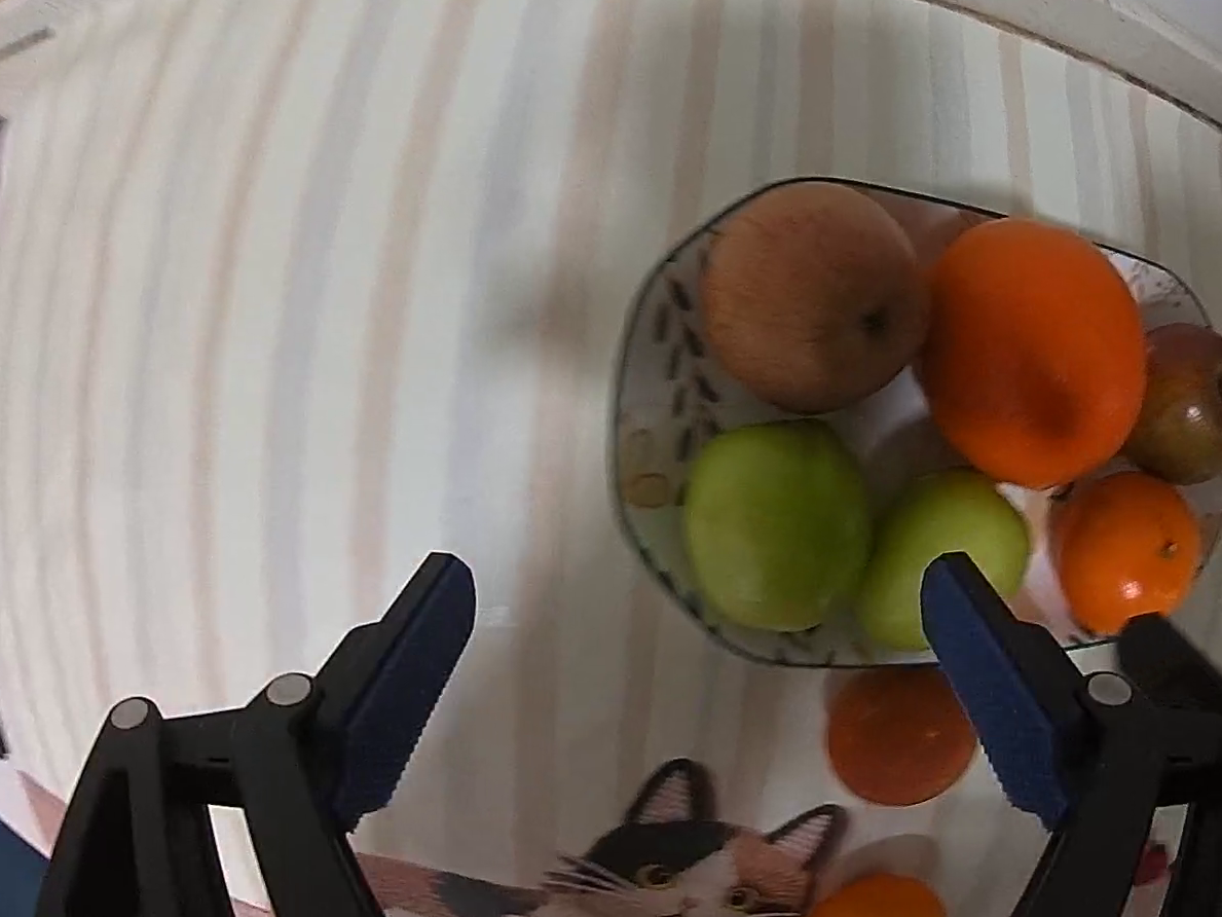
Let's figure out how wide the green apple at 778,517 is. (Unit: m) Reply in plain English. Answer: Width-wise, the green apple at 778,517 comes in at 0.049 meters.
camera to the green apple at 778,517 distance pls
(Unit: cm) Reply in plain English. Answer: Measured from the camera, the green apple at 778,517 is 15.3 centimeters away.
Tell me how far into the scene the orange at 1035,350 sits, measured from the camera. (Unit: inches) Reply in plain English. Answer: Measured from the camera, the orange at 1035,350 is 5.8 inches away.
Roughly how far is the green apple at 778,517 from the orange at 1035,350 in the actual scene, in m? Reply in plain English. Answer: The direct distance between the green apple at 778,517 and the orange at 1035,350 works out to 0.081 meters.
